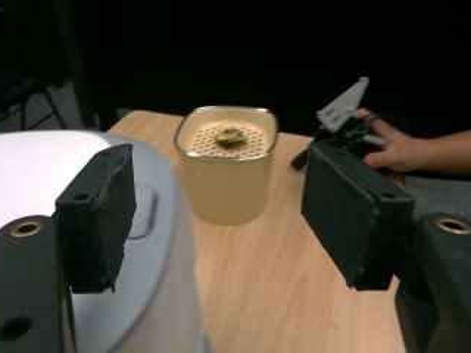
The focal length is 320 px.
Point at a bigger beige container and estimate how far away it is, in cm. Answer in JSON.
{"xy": [225, 172], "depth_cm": 41.9}
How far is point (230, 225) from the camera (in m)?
0.489
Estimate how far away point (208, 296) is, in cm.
39.9
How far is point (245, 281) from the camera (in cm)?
41.3
